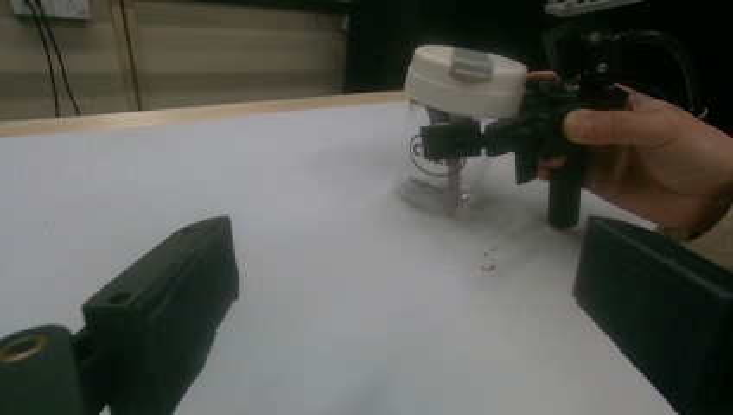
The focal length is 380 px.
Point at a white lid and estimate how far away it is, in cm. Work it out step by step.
Location: (467, 82)
Opposite edges: (408, 73), (523, 92)
Apparent span = sqrt((523 - 408)**2 + (92 - 73)**2) = 117 px
Physical span ~ 7.6 cm
Distance from the camera = focal length * physical span / apparent span = 380 * 7.6 / 117 = 24.7 cm
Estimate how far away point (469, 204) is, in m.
0.303
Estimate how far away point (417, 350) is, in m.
0.188
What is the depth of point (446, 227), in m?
0.288
